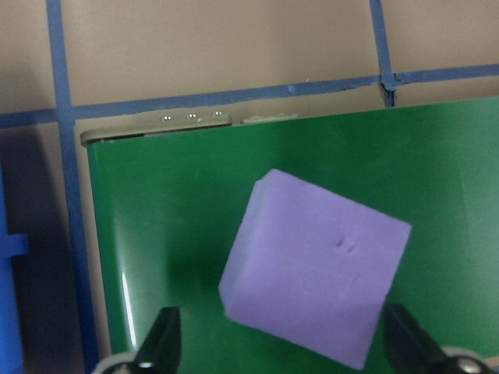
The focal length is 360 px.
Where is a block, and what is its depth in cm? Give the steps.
Position in the image: (316, 277)
Endpoints: (283, 339), (340, 196)
Size in the image = √((340 - 283)² + (339 - 196)²) = 154 px
Actual size ≈ 6.1 cm
Depth = focal length × actual size / size in the image = 360 × 6.1 / 154 = 14.3 cm
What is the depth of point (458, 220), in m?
0.207
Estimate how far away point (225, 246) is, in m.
0.191
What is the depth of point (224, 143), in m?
0.195
